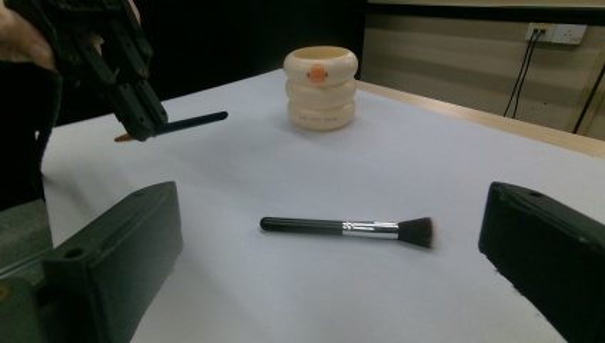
Please compare the cup and the makeup brush at <413, 232> and say which is nearer to the camera. Use a full sentence. Answer: Between the cup and the makeup brush at <413, 232>, the one closer to the camera is the makeup brush.
Planning a pinch grasp on the cup: how wide is it? Use a full sentence. Answer: The real width of the cup is roughly 0.097m.
Could you tell me how far apart the makeup brush at <413, 232> and the cup at <320, 67> really are? Use a full sentence. Answer: The estimated distance from the cup at <320, 67> to the makeup brush at <413, 232> is 0.236m.
